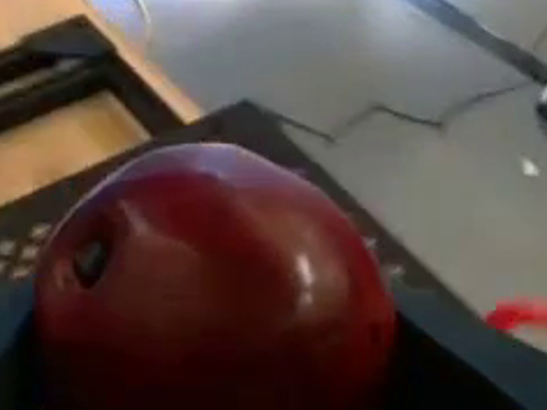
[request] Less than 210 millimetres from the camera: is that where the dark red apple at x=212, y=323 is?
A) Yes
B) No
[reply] A
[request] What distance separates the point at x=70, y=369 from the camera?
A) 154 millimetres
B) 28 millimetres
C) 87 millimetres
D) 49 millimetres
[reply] C
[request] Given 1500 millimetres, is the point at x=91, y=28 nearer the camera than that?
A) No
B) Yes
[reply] B
